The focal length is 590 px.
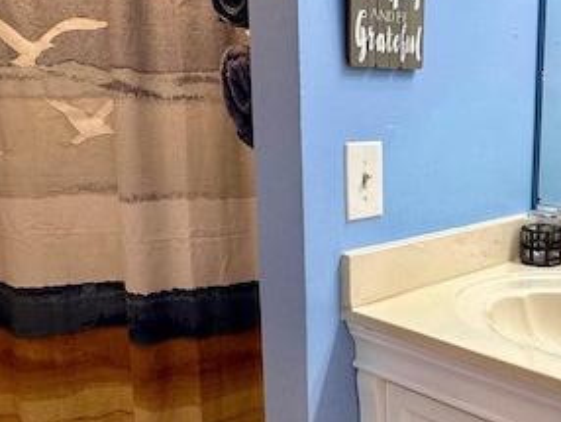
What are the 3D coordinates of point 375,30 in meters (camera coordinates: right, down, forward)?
(0.15, -0.29, 0.94)

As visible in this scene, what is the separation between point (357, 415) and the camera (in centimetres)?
106

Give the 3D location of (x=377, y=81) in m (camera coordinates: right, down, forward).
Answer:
(0.16, -0.22, 0.98)

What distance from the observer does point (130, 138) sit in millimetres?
1502

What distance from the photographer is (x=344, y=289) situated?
3.27 ft

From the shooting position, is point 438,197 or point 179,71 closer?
point 438,197

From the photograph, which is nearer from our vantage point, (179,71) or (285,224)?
(285,224)

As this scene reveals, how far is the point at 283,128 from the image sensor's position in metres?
0.93

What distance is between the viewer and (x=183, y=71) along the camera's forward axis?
1.50 meters

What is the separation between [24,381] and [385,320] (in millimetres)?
1158

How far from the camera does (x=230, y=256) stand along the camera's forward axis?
5.30 ft

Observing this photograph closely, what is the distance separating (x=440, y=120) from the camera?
1.09 metres

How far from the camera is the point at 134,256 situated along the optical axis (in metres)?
1.55

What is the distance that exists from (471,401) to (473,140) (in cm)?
51

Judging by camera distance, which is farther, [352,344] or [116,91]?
[116,91]

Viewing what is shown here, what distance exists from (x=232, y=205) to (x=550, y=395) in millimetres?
970

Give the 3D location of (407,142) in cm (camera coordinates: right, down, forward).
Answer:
(22, -12, 104)

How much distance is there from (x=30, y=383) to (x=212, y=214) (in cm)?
70

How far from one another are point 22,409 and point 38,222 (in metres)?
0.53

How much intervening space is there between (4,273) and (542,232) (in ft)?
4.46

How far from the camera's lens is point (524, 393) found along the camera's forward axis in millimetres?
817

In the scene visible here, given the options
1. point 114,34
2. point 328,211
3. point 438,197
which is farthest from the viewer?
point 114,34

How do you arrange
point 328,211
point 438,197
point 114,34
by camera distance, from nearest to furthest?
1. point 328,211
2. point 438,197
3. point 114,34
